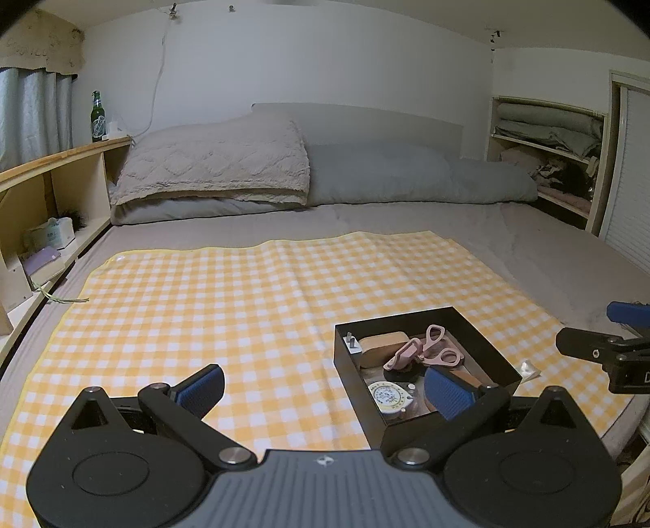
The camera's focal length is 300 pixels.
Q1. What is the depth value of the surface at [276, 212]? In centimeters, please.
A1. 105.1 centimeters

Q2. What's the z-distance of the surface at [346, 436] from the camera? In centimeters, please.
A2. 32.6 centimeters

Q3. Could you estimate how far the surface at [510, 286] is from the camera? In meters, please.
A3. 0.638 meters

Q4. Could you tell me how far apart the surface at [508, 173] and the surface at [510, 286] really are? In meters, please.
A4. 1.058 meters

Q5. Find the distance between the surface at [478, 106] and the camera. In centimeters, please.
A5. 137.9 centimeters

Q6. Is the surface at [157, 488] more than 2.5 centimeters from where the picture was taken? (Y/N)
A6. Y

